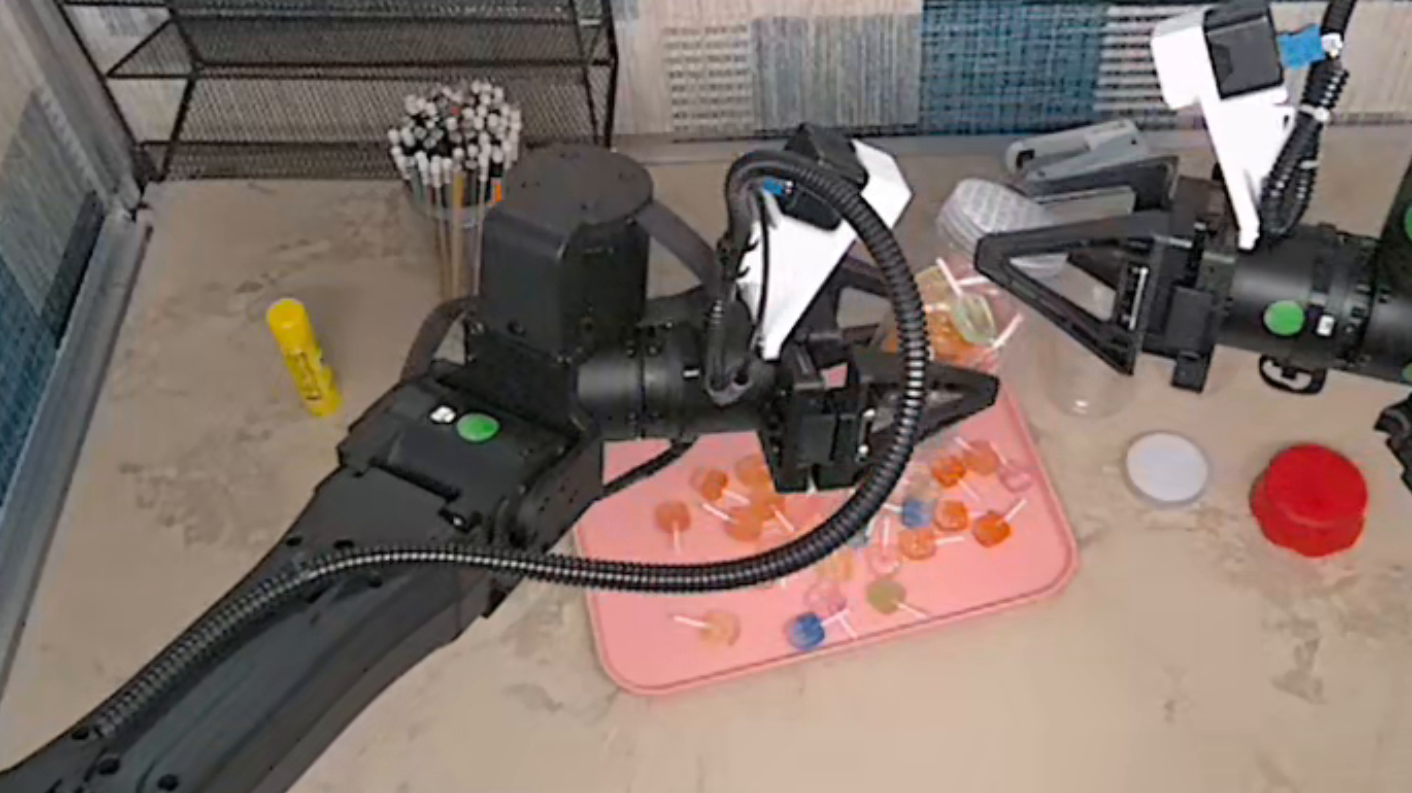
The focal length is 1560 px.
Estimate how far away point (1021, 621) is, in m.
0.97
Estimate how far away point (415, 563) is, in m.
0.54
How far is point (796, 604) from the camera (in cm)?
98.1
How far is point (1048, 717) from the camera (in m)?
0.93
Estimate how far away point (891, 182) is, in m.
0.63
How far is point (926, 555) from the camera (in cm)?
99.5
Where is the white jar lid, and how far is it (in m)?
(1167, 466), 1.037 m
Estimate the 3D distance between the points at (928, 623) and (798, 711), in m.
0.10
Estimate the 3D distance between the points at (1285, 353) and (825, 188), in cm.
22.6
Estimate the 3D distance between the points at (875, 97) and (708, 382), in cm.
64.0
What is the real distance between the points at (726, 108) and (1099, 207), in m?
0.59
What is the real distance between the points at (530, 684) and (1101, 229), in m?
0.51
